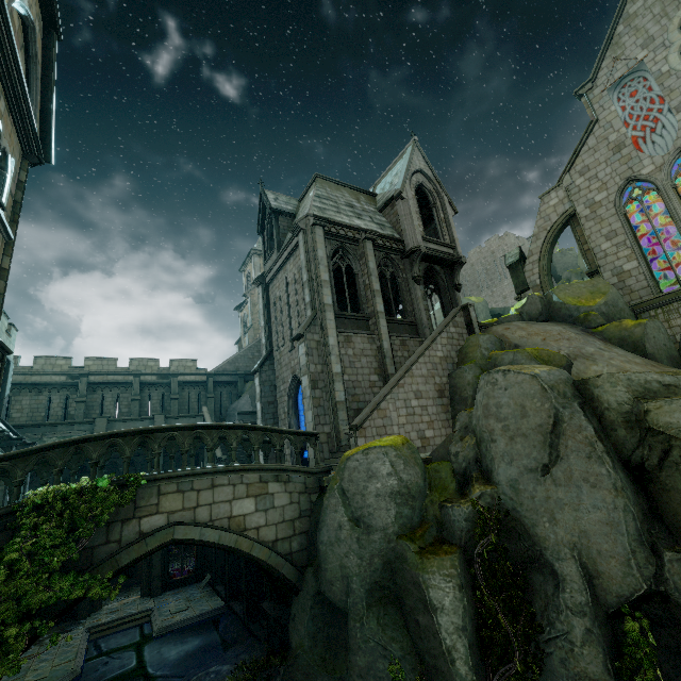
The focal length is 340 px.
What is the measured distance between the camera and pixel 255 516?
31.5ft

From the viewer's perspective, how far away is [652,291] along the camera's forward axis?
17953 millimetres

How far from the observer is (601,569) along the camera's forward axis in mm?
6680

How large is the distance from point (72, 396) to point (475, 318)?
2889 centimetres

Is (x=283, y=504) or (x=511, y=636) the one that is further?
(x=283, y=504)

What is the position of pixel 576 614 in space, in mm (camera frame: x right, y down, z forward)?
(4572, 5315, 6605)

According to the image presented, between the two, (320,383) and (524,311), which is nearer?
(320,383)

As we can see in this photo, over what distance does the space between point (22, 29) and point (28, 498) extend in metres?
15.7

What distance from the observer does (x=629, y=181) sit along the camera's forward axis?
19.2m

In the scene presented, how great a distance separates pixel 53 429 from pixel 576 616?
27.8m

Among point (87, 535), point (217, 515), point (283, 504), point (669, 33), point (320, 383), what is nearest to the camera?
point (87, 535)

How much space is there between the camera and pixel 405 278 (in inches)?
836

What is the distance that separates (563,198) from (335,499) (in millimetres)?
23518

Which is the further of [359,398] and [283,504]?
[359,398]

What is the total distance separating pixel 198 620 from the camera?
1686 centimetres

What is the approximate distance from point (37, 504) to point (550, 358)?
16875 millimetres

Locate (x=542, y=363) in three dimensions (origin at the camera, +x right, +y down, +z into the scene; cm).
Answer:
(823, 93, 1390)

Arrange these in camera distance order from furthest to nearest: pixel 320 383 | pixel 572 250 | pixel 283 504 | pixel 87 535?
pixel 572 250 > pixel 320 383 > pixel 283 504 > pixel 87 535

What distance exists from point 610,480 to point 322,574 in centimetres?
706

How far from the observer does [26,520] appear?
23.0 feet

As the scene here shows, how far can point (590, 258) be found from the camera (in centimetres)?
2083

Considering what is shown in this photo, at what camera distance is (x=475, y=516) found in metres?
8.05

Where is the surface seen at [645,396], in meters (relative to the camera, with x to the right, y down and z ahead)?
(6.51, 1.19, 7.27)
